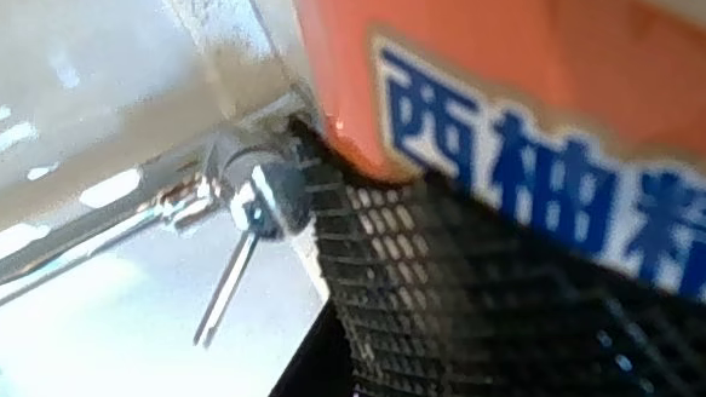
The point at 151,59 and the point at 231,374: which one is nearer to the camera?

The point at 151,59.

The point at 229,373 and the point at 45,6: which one is nearer to the camera?

The point at 45,6.

distance camera the point at 221,40

About 20.7 inches.

Tell me the distance from the viewpoint to the point at 151,247.

About 22.2 inches.

Depth of the point at 56,179 from the viewer?

About 20.6 inches.

how far is it the point at 221,40 to the point at 229,373

About 9.8 inches.

Kindly provide the distance between the point at 151,59 and the point at 56,179.

About 3.7 inches.

